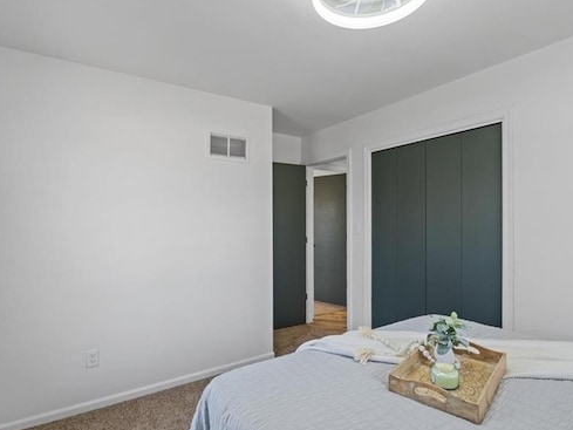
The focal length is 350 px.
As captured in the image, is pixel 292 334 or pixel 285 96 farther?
pixel 292 334

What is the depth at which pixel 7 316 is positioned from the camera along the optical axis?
6.99 feet

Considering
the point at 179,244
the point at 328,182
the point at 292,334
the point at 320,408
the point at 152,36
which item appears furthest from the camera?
the point at 328,182

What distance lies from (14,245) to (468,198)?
3211 millimetres

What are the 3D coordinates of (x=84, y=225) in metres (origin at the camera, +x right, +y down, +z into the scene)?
(-1.39, 0.08, 2.39)

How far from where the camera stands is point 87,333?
2380mm

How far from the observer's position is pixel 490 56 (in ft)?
7.80

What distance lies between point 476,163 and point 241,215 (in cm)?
197

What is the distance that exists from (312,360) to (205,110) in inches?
88.9

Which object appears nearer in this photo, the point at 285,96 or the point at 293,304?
the point at 285,96

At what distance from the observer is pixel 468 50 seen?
90.3 inches

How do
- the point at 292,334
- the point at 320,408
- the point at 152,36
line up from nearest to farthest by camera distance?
the point at 320,408, the point at 152,36, the point at 292,334

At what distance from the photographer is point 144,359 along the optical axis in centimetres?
259

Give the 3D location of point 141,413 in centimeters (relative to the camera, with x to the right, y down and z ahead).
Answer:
(-100, 136, 232)

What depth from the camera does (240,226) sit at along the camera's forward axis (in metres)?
3.13

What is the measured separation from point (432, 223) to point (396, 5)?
1943 mm

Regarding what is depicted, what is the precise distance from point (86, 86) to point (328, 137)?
2.50m

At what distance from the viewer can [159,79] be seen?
2.68 meters

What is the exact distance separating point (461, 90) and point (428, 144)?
49 cm

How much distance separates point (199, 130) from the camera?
2.93 meters

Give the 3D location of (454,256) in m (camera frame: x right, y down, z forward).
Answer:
(1.38, 0.34, 2.82)

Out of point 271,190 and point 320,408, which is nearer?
point 320,408

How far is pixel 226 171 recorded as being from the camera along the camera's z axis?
3.06 m
